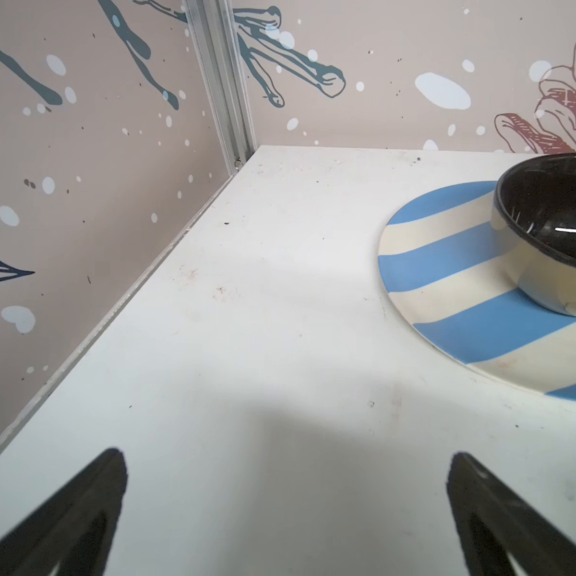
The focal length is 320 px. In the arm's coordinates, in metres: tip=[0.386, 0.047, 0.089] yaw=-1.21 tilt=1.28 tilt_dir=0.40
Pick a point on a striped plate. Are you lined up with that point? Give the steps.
Striped plate: at (456, 298)
Spot straight below the gripper: (310, 531)
Gap right in the picture ≈ 0.107 m
Gap up in the picture ≈ 0.118 m
Picture right, in the arm's axes = (cos(yaw), sin(yaw)) = (cos(-1.21), sin(-1.21)) = (0.353, -0.936)
Picture up, in the arm's axes = (-sin(yaw), cos(yaw)) = (0.936, 0.353)
Move = gap right × picture right + gap up × picture up = 0.107 × (0.353, -0.936) + 0.118 × (0.936, 0.353) = (0.148, -0.058) m
New position = tip + move = (0.386, 0.047) + (0.148, -0.058) = (0.534, -0.011) m
Length of the move = √(0.148² + (-0.058)²) = 0.159 m
Lined up (within 0.02 m)? 0.159 ≥ 0.02, so no
